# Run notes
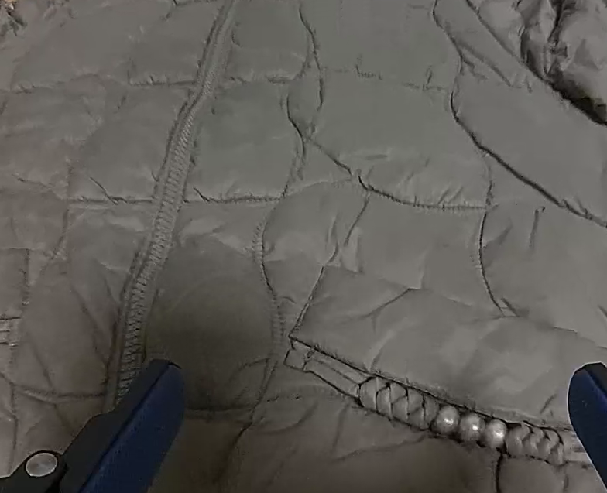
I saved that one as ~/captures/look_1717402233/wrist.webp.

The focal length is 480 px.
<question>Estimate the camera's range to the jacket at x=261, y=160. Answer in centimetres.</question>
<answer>approximately 25.5 cm</answer>
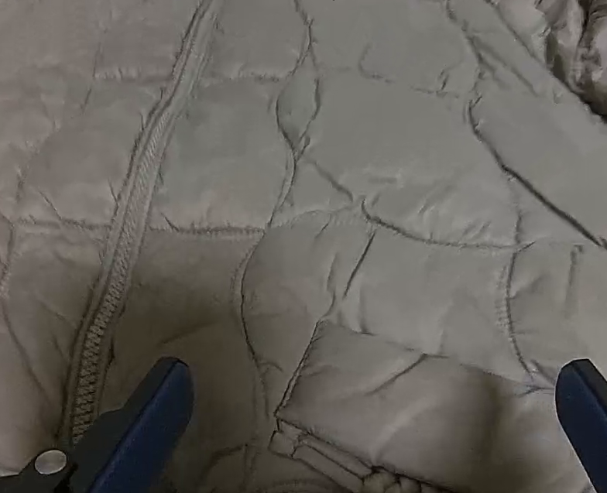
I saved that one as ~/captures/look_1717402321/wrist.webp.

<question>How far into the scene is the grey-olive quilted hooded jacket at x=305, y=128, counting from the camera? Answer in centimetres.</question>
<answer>approximately 21.7 cm</answer>
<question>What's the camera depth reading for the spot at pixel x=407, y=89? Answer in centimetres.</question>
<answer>approximately 23.6 cm</answer>
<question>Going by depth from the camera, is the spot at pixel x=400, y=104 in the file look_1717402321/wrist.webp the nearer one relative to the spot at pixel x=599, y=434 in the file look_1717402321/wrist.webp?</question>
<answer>nope</answer>
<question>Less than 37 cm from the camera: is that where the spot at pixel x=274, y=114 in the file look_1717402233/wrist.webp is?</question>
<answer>yep</answer>
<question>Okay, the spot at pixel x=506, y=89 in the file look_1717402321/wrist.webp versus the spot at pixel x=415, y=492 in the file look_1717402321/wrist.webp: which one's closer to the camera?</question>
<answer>the spot at pixel x=415, y=492 in the file look_1717402321/wrist.webp</answer>
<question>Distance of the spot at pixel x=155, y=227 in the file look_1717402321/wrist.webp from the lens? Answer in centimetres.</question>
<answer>approximately 21.4 cm</answer>
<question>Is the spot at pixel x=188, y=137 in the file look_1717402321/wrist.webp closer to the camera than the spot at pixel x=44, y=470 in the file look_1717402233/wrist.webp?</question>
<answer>nope</answer>
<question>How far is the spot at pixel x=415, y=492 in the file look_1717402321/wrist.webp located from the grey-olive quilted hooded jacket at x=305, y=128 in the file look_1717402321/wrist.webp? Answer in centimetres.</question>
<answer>approximately 16.1 cm</answer>
